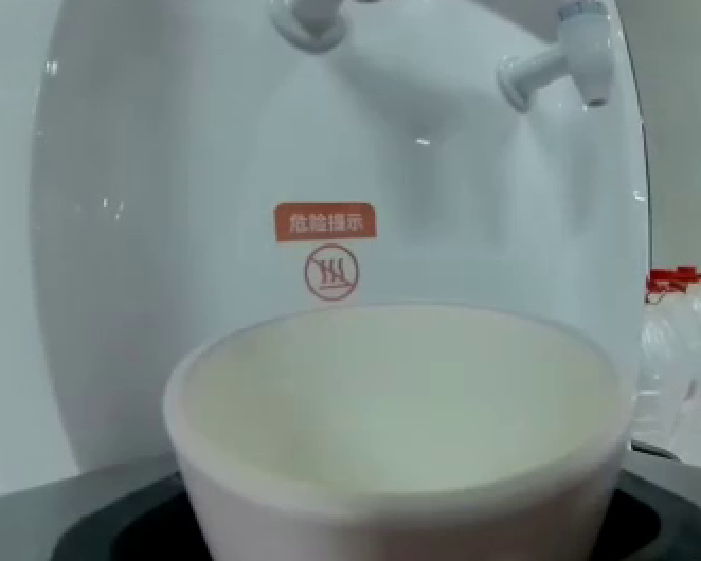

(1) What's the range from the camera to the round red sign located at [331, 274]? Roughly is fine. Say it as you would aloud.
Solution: Thirteen centimetres.
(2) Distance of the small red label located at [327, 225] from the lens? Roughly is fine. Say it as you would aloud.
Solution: Thirteen centimetres.
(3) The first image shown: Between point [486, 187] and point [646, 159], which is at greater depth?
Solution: Point [646, 159].
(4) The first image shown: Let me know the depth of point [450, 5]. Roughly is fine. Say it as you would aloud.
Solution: Eleven centimetres.
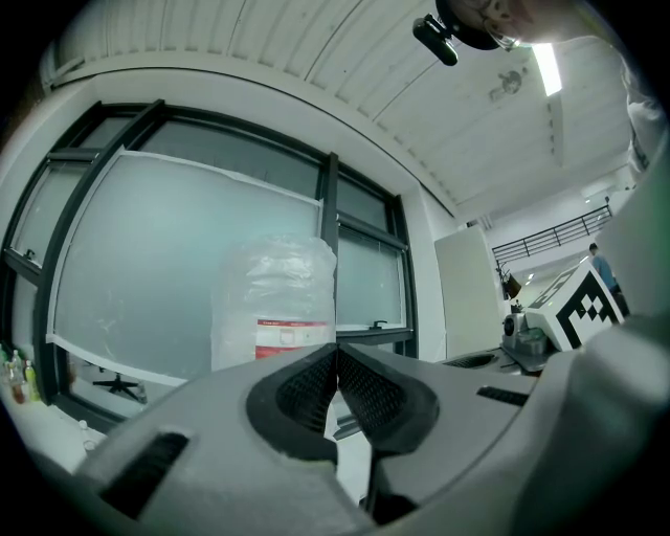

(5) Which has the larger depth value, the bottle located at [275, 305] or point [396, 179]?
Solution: Point [396, 179].
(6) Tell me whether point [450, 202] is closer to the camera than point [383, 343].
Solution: Nope.
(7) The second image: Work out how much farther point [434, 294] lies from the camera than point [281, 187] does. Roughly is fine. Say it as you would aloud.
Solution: Twenty centimetres.
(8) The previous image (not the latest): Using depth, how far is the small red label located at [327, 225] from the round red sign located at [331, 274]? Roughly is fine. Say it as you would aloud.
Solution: Two centimetres.
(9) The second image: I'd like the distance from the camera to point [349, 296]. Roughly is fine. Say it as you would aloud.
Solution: One hundred five centimetres.
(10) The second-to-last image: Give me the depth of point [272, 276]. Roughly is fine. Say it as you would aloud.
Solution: Thirteen centimetres.
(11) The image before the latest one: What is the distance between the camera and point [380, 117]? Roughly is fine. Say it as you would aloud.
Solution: Thirteen centimetres.
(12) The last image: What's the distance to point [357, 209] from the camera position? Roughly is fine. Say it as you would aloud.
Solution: One hundred forty-six centimetres.
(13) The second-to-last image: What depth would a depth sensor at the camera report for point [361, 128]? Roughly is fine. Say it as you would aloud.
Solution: Thirteen centimetres.
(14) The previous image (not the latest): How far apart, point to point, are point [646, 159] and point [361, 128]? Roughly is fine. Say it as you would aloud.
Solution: One hundred thirty-two centimetres.
